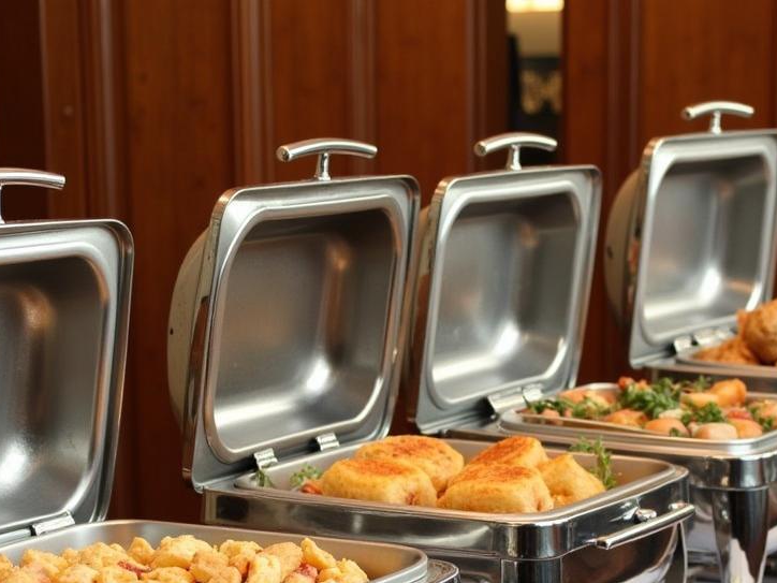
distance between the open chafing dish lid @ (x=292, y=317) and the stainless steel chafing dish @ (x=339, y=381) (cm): 12
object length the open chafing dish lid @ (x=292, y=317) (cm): 44
